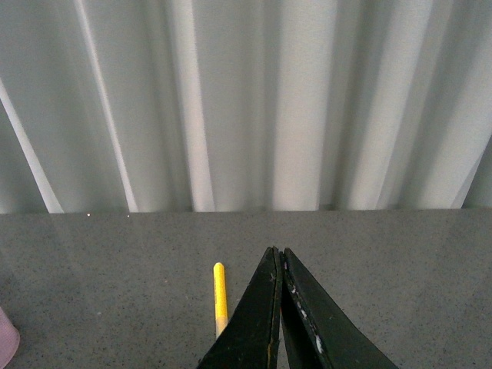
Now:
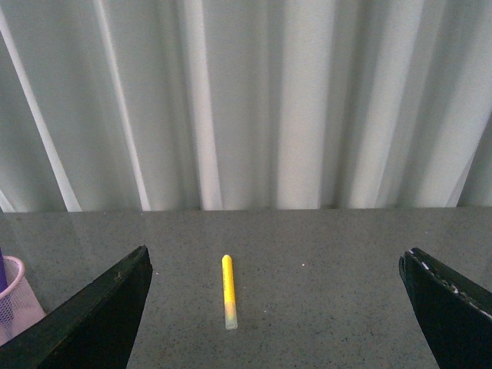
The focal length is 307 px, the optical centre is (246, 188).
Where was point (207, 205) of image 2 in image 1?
[198, 206]
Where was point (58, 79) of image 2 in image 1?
[33, 70]
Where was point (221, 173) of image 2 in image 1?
[213, 173]
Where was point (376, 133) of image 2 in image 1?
[379, 131]
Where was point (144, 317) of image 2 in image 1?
[127, 334]
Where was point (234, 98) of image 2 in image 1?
[226, 91]
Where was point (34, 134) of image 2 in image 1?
[9, 130]
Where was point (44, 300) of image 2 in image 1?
[17, 315]
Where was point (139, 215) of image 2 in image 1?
[125, 217]
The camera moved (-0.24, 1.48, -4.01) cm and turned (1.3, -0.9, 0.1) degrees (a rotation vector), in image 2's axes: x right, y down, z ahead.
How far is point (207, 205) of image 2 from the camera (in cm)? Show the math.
Match in image 1: (198, 206)
Lens distortion: small
With the camera's turn undone = (198, 206) rotated by (-1.3, 0.9, -0.1) degrees = (203, 213)
Parallax in y = 213 - 205 = 8 px, too small to triangulate
Depth ~ 65.9 cm
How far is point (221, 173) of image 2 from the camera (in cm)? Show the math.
Match in image 1: (213, 173)
Lens distortion: small
With the camera's turn undone = (213, 173) rotated by (-1.3, 0.9, -0.1) degrees = (218, 180)
Parallax in y = 180 - 173 = 7 px, too small to triangulate
Depth ~ 60.8 cm
